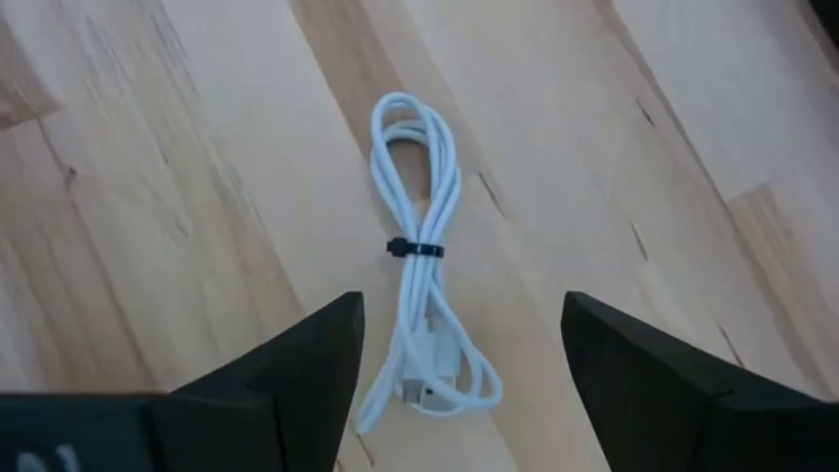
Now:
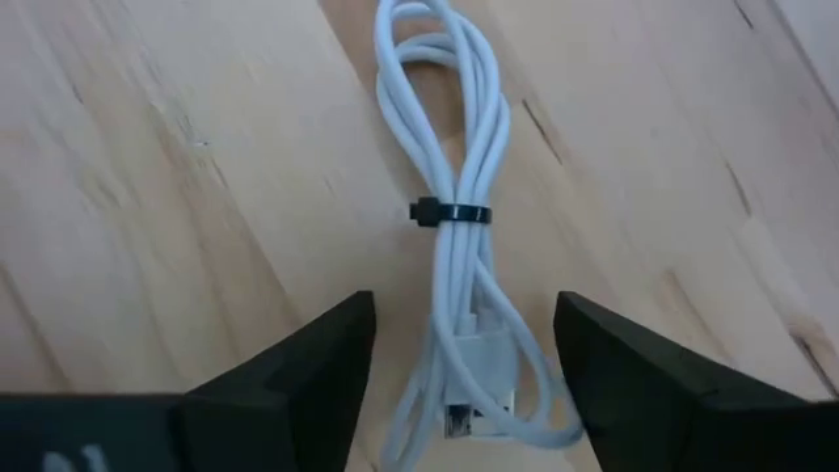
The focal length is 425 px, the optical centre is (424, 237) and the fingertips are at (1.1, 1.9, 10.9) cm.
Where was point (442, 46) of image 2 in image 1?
[419, 129]
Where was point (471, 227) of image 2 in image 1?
[428, 259]
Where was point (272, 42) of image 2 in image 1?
[302, 129]
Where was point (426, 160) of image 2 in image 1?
[400, 211]
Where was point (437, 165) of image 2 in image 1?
[406, 215]
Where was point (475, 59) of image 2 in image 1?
[439, 138]
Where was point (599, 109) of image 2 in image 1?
[536, 181]
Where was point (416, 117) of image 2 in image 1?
[393, 179]
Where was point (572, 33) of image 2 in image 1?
[518, 126]
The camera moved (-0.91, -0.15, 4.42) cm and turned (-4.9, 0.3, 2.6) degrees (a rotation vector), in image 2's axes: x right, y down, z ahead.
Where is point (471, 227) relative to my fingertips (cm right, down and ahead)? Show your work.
In image 1: (428, 259)
Lens distortion: small
Corrected for the turn = (428, 259) rotated by (4.9, -0.3, -2.6) degrees = (426, 222)
Disparity in x = 426 - 471 = -45 px
Pixels from centre = 426 - 424 = 2 px
Depth = (focal length * move right - pixels from centre * move ahead) / disparity = (425 * (-0.91) - 2 * 4.42) / (-45) = (-386.75 - 8.84) / (-45) = -395.59 / (-45) = 8.8 cm
Right of the camera = (x - centre x) * depth / focal length = (471 - 424) * 8.8 / 425 = 1.0 cm
Down from the camera = (y - centre y) * depth / focal length = (227 - 237) * 8.8 / 425 = -0.2 cm
Offset = (right, down, depth) - fingertips = (1.0, -0.2, 8.8) - (1.1, 1.9, 10.9) = (-0.1, -2.1, -2.1) cm
Between the fingers? no
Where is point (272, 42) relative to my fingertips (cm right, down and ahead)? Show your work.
In image 1: (302, 129)
Lens distortion: small
Corrected for the turn = (302, 129) rotated by (4.9, -0.3, -2.6) degrees = (291, 95)
Disparity in y = 95 - 42 = 53 px
Pixels from centre = 95 - 237 = -142 px
Depth = (focal length * move down - pixels from centre * move ahead) / disparity = (425 * (-0.15) - (-142) * 4.42) / 53 = (-63.75 - (-627.64)) / 53 = 563.89 / 53 = 10.6 cm
Right of the camera = (x - centre x) * depth / focal length = (272 - 424) * 10.6 / 425 = -3.8 cm
Down from the camera = (y - centre y) * depth / focal length = (42 - 237) * 10.6 / 425 = -4.9 cm
Offset = (right, down, depth) - fingertips = (-3.8, -4.9, 10.6) - (1.1, 1.9, 10.9) = (-4.9, -6.8, -0.3) cm
Between the fingers? no
